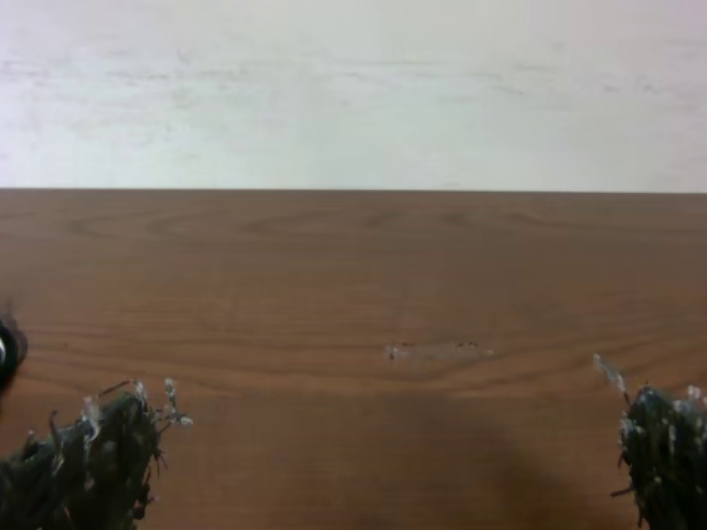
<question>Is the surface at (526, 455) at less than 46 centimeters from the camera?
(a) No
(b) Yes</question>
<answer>b</answer>
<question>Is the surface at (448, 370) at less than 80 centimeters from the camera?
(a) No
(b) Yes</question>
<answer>b</answer>
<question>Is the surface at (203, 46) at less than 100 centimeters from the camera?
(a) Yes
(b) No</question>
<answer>a</answer>
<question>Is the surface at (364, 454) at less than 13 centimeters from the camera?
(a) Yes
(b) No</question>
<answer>b</answer>
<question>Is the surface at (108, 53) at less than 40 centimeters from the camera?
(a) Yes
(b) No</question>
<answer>b</answer>
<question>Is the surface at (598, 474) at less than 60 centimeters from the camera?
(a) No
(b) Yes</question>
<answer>b</answer>
